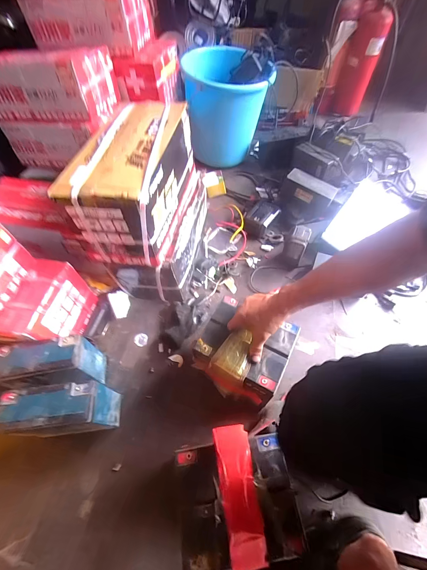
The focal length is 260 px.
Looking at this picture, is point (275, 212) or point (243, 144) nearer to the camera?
point (275, 212)

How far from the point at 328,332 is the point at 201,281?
1.288ft

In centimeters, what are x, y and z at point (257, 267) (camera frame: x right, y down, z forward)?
(14.1, -5.4, 83.1)

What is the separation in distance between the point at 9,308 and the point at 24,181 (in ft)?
1.414

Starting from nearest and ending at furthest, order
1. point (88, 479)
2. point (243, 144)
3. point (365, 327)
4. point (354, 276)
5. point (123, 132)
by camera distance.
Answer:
1. point (354, 276)
2. point (88, 479)
3. point (123, 132)
4. point (365, 327)
5. point (243, 144)

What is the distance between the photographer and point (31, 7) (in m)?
0.689

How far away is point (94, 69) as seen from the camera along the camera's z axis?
0.679 m

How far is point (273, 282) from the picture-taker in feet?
2.608

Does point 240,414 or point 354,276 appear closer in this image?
point 354,276

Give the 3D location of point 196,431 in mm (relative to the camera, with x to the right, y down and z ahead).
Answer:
(-40, 338, 578)

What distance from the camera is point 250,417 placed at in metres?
0.579

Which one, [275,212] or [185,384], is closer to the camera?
[185,384]

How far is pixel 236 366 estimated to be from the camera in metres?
0.490

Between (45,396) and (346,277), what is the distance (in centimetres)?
57.5

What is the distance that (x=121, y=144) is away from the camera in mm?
570

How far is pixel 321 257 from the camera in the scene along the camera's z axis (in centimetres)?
78.2

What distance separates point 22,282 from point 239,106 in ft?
2.933

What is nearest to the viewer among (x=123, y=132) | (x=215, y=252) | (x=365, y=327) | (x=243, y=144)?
(x=123, y=132)

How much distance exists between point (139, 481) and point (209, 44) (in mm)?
1470

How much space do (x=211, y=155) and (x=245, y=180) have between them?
0.265 m

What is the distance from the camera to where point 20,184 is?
2.498ft

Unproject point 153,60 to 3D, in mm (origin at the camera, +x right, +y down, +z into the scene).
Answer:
(-170, -627, 737)

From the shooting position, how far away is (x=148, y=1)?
942 mm
